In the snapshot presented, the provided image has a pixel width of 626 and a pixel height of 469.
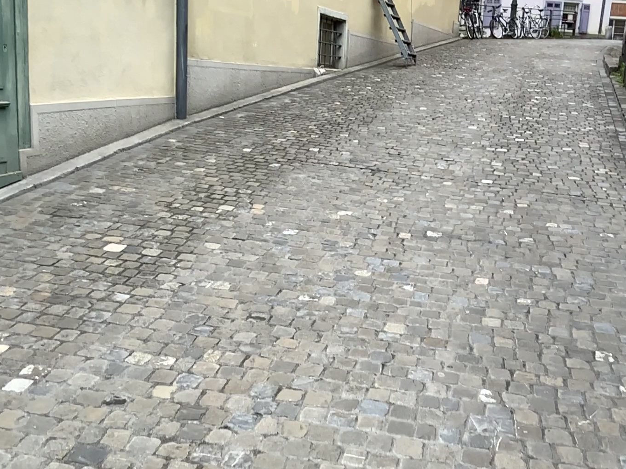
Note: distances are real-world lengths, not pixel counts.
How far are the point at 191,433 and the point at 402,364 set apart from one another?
0.95 m

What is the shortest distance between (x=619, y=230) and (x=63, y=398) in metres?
3.74

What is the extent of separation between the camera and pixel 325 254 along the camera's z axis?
4.23m

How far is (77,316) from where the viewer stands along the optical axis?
334 centimetres

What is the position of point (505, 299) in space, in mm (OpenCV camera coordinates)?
(993, 334, 3747)

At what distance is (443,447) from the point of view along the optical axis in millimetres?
2523

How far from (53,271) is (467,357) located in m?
2.12

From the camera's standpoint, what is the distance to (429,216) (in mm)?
4957

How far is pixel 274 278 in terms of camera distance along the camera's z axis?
3873 millimetres

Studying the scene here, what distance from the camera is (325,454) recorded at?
2.47 metres

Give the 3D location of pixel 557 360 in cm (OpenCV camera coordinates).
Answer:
(106, 55, 314)

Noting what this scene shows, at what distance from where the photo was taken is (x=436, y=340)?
328 centimetres

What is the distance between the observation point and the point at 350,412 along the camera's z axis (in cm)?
270

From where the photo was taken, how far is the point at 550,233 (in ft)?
15.5

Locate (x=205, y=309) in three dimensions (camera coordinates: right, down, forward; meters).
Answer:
(-0.50, 0.35, 3.48)
